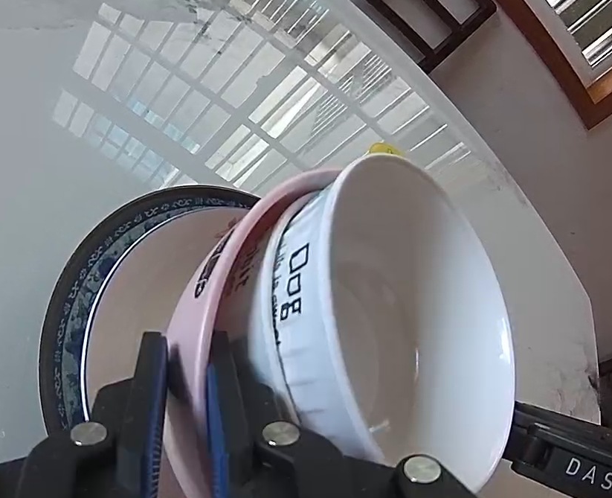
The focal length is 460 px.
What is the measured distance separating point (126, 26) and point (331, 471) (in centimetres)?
32.3

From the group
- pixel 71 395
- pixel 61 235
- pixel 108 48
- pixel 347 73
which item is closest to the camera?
pixel 71 395

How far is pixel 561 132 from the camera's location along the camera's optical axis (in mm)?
1262

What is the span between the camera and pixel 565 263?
83.4cm

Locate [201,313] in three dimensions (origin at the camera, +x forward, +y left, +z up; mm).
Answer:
(113, 26, -17)

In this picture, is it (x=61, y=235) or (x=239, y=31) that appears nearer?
(x=61, y=235)

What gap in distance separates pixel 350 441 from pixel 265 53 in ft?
1.20

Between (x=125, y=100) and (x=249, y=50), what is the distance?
0.16 metres

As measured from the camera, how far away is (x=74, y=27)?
0.26 m

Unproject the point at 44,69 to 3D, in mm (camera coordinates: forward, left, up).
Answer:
(227, 153, 110)

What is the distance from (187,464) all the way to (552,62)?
1.39 meters

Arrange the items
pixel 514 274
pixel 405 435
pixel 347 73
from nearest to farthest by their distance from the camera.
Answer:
pixel 405 435 < pixel 347 73 < pixel 514 274

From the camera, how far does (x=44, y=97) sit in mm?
220

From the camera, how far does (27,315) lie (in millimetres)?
174

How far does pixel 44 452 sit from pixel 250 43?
1.269 ft

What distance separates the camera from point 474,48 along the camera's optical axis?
1.14 meters

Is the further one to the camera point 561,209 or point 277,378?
point 561,209

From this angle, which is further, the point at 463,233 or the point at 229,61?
the point at 229,61

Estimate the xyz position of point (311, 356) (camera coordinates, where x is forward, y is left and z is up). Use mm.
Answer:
(103, -2, -24)

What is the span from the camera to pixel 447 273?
0.19 m

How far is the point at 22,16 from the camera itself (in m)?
0.23

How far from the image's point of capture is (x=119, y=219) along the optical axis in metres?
0.19

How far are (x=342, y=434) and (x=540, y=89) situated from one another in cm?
138.3
